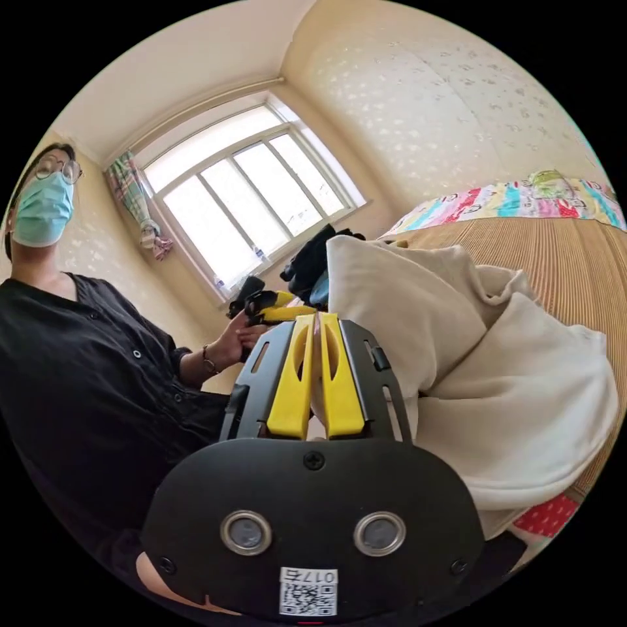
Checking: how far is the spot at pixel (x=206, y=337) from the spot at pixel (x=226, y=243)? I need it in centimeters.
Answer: Approximately 97.5 centimeters.
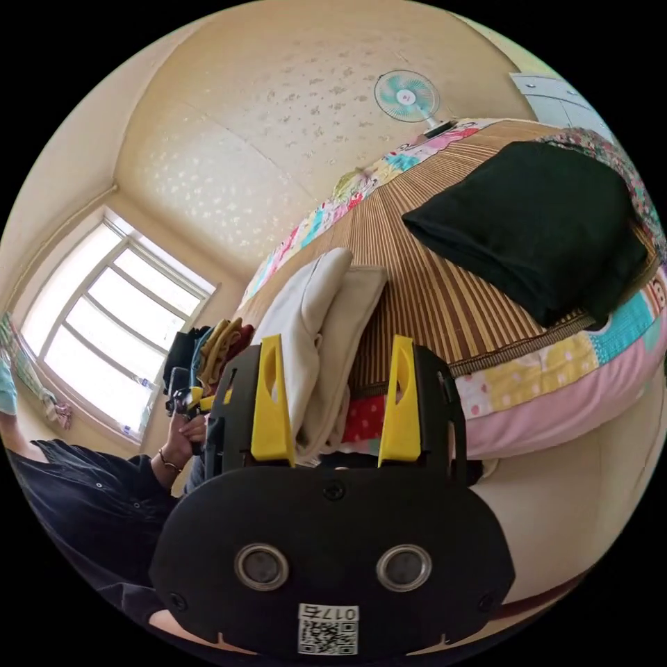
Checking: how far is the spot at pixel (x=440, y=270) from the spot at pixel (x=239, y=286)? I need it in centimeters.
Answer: Approximately 239.6 centimeters.
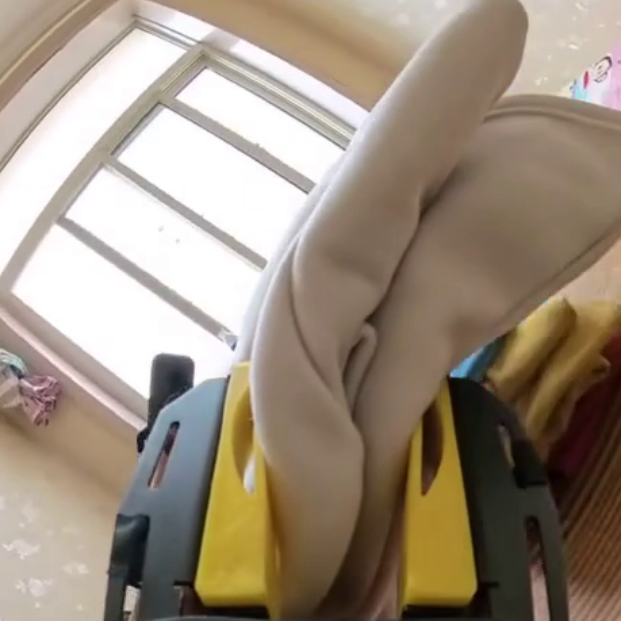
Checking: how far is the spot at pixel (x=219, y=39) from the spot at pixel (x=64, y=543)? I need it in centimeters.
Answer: Approximately 251.9 centimeters.
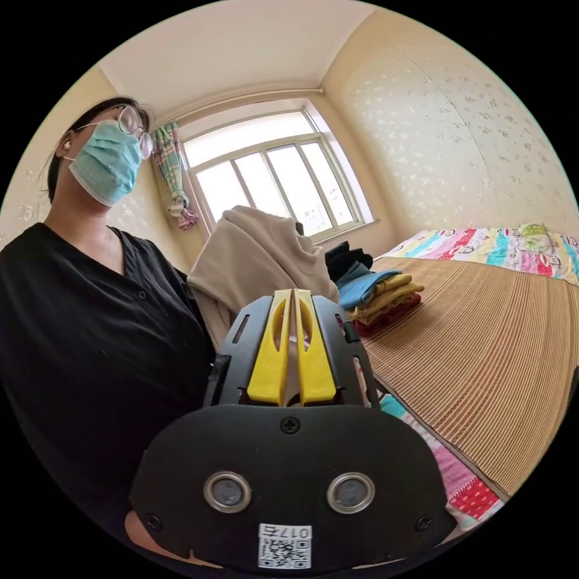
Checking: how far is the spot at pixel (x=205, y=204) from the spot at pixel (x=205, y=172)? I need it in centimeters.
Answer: Approximately 46.5 centimeters.
